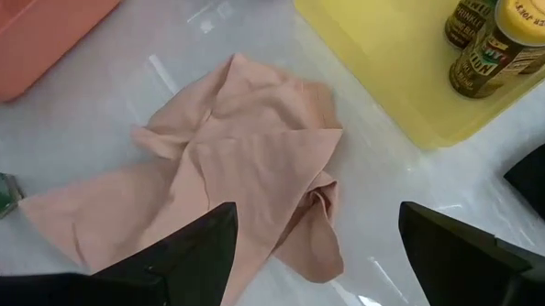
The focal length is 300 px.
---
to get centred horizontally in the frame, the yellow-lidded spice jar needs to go left.
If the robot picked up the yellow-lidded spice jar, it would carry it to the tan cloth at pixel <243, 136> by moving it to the left in the frame.
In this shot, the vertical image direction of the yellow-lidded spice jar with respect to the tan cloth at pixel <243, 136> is up.
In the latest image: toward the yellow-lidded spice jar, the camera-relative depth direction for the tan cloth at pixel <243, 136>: closer
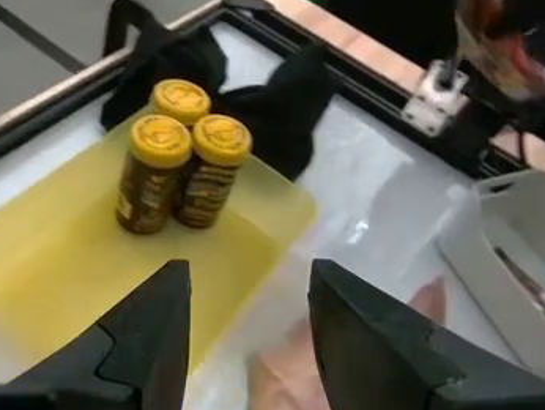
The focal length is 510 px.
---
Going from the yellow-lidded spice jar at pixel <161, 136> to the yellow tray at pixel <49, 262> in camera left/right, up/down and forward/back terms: 9.8cm left, 10.3cm down and 3.2cm forward.
